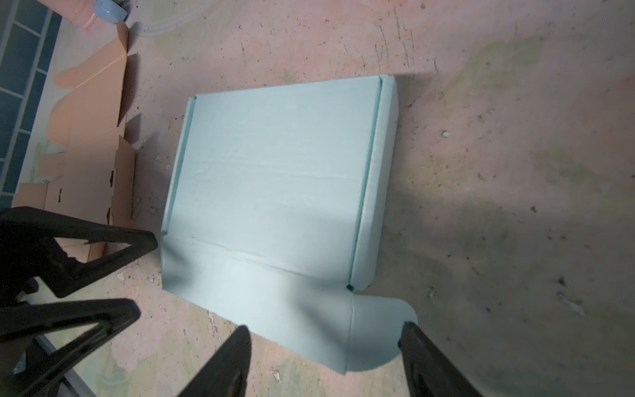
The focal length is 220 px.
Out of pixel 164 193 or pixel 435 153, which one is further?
pixel 164 193

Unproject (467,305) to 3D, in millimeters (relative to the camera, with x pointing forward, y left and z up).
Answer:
(122, -78, -50)

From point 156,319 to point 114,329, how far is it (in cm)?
11.2

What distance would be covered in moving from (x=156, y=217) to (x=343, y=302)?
233mm

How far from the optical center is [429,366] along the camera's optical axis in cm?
7.0

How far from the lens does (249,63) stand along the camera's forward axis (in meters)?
0.21

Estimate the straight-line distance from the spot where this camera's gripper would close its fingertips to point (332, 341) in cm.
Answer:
1.9

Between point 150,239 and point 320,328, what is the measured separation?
0.505ft

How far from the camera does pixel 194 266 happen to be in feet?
0.50

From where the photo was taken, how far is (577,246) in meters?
0.11

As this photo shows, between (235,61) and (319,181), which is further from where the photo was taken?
(235,61)

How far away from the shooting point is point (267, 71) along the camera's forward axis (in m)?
0.20

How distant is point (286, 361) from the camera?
0.16 metres

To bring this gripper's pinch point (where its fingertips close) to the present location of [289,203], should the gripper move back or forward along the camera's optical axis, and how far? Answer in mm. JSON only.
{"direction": "forward", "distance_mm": 31}

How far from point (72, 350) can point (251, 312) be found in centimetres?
9.2

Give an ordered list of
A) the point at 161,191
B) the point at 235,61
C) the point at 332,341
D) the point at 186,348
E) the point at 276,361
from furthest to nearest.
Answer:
1. the point at 161,191
2. the point at 235,61
3. the point at 186,348
4. the point at 276,361
5. the point at 332,341

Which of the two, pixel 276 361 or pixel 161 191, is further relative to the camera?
pixel 161 191

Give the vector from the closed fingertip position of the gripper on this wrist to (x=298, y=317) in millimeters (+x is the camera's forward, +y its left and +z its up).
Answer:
(23, 12, -3)

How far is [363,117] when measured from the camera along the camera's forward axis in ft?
0.38

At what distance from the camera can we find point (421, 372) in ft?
0.25

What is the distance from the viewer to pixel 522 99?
0.406 ft

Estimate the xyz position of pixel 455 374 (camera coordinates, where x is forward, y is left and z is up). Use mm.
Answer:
(68, -40, -47)

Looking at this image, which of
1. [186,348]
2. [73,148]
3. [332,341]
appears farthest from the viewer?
[73,148]

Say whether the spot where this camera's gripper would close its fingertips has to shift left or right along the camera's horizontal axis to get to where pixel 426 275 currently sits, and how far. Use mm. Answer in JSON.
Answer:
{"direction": "right", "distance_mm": 61}

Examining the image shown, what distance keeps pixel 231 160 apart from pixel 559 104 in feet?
0.62

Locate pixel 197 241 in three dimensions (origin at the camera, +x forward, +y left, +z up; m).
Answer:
(0.151, 0.085, -0.022)

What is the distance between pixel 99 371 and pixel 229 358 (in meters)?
0.30
